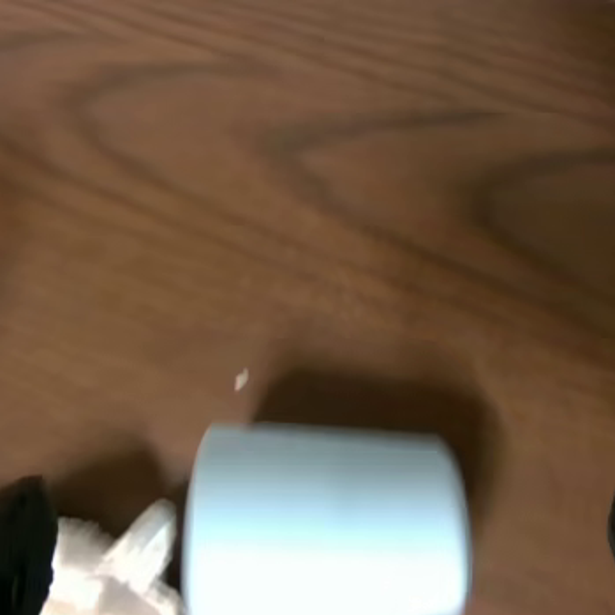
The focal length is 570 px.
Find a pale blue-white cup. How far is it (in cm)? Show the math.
Position in the image: (326, 527)
Endpoints: (185, 529), (467, 529)
Span in the image = 467 - 185 = 282 px
Physical span: about 8.4 cm
Distance from the camera = focal length * physical span / span in the image = 570 * 8.4 / 282 = 17.0 cm
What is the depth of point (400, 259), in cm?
24.7
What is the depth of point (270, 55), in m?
0.275
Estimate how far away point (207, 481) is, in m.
0.170
